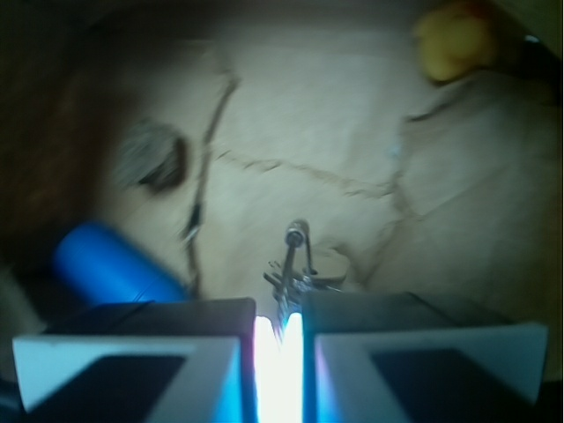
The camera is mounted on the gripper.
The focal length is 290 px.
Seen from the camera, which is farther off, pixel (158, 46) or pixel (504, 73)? Pixel (158, 46) sits farther back.
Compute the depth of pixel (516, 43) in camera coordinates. About 4.5in from the camera.
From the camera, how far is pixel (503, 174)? That's 5.0in.
